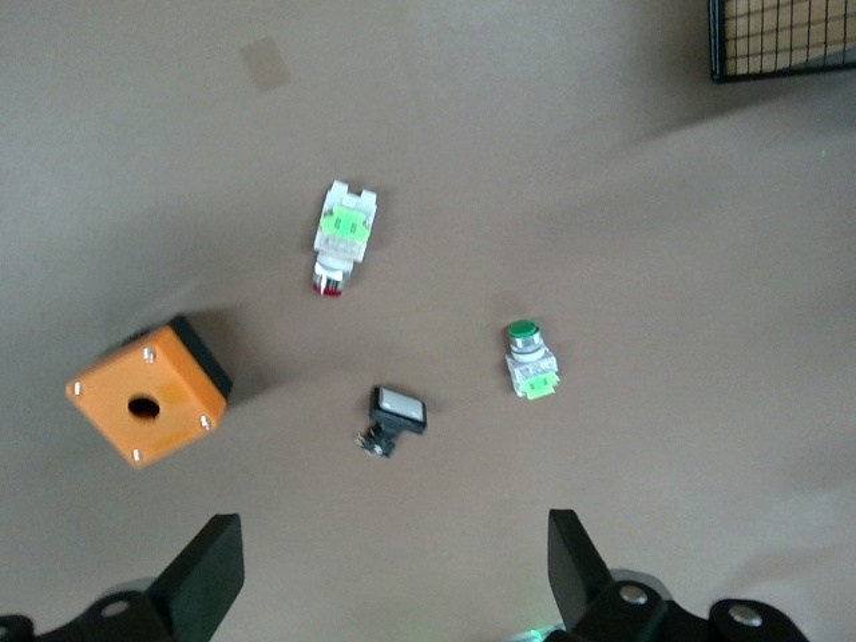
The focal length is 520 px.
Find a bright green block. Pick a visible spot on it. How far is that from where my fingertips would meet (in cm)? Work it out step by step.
Where the fingertips would meet: at (399, 522), depth: about 16.4 cm
Bright green block: at (345, 224), depth: about 37.5 cm
Forward = object depth - fingertip depth = 37.5 - 16.4 = 21.1 cm
Right of the fingertips: about -5.2 cm
Down from the fingertips: about -13.7 cm
Straight-line distance = sqrt(forward^2 + right^2 + down^2) = sqrt(21.1^2 + (-5.2)^2 + (-13.7)^2) = 25.7 cm
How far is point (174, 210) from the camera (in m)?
0.378
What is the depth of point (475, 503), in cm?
52.5
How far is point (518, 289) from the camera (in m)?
0.444
